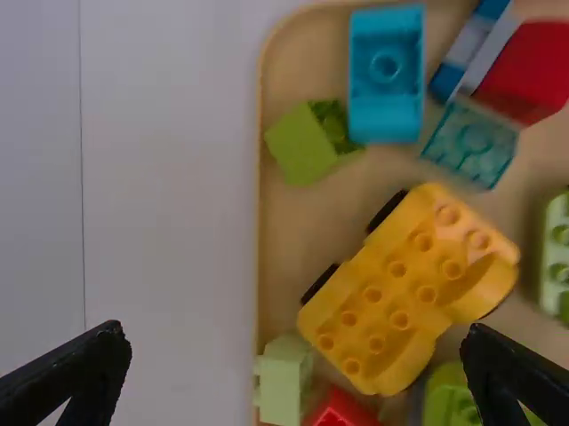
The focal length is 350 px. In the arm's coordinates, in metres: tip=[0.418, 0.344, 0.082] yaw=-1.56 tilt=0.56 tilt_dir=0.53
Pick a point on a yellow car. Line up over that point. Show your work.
Yellow car: at (400, 284)
Spot straight below the gripper: (338, 293)
Error right in the picture: about 0.028 m
Error up in the picture: about 0.005 m
Picture right, in the arm's axes = (cos(yaw), sin(yaw)) = (cos(-1.56), sin(-1.56)) = (0.011, -1.000)
Picture up, in the arm's axes = (-sin(yaw), cos(yaw)) = (1.000, 0.011)
Move = error right * picture right + error up * picture up = 0.028 * (0.011, -1.000) + 0.005 * (1.000, 0.011) = (0.005, -0.028) m
Goal = tip + move = (0.418, 0.344) + (0.005, -0.028) = (0.423, 0.316) m
Length of the move = sqrt(0.005^2 + (-0.028)^2) = 0.028 m
Already lined up (within 0.02 m)? 0.028 >= 0.02, so no
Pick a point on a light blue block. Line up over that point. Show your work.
Light blue block: at (386, 75)
Spot straight below the gripper: (338, 293)
Error right in the picture: about 0.022 m
Error up in the picture: about 0.102 m
Picture right, in the arm's axes = (cos(yaw), sin(yaw)) = (cos(-1.56), sin(-1.56)) = (0.011, -1.000)
Picture up, in the arm's axes = (-sin(yaw), cos(yaw)) = (1.000, 0.011)
Move = error right * picture right + error up * picture up = 0.022 * (0.011, -1.000) + 0.102 * (1.000, 0.011) = (0.102, -0.021) m
Goal = tip + move = (0.418, 0.344) + (0.102, -0.021) = (0.520, 0.323) m
Length of the move = sqrt(0.102^2 + (-0.021)^2) = 0.104 m
Already lined up (within 0.02 m)? 0.104 >= 0.02, so no
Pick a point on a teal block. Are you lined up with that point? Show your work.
Teal block: at (471, 141)
Spot straight below the gripper: (338, 293)
Error right in the picture: about 0.059 m
Error up in the picture: about 0.068 m
Picture right, in the arm's axes = (cos(yaw), sin(yaw)) = (cos(-1.56), sin(-1.56)) = (0.011, -1.000)
Picture up, in the arm's axes = (-sin(yaw), cos(yaw)) = (1.000, 0.011)
Move = error right * picture right + error up * picture up = 0.059 * (0.011, -1.000) + 0.068 * (1.000, 0.011) = (0.069, -0.058) m
Goal = tip + move = (0.418, 0.344) + (0.069, -0.058) = (0.487, 0.286) m
Length of the move = sqrt(0.069^2 + (-0.058)^2) = 0.090 m
Lined up (within 0.02 m)? 0.090 >= 0.02, so no
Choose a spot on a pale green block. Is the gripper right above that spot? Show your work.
Pale green block: at (282, 382)
Spot straight below the gripper: (338, 293)
Error right in the picture: about -0.027 m
Error up in the picture: about -0.045 m
Picture right, in the arm's axes = (cos(yaw), sin(yaw)) = (cos(-1.56), sin(-1.56)) = (0.011, -1.000)
Picture up, in the arm's axes = (-sin(yaw), cos(yaw)) = (1.000, 0.011)
Move = error right * picture right + error up * picture up = -0.027 * (0.011, -1.000) + (-0.045) * (1.000, 0.011) = (-0.045, 0.027) m
Goal = tip + move = (0.418, 0.344) + (-0.045, 0.027) = (0.373, 0.371) m
Length of the move = sqrt((-0.045)^2 + 0.027^2) = 0.052 m
Lined up (within 0.02 m)? 0.052 >= 0.02, so no
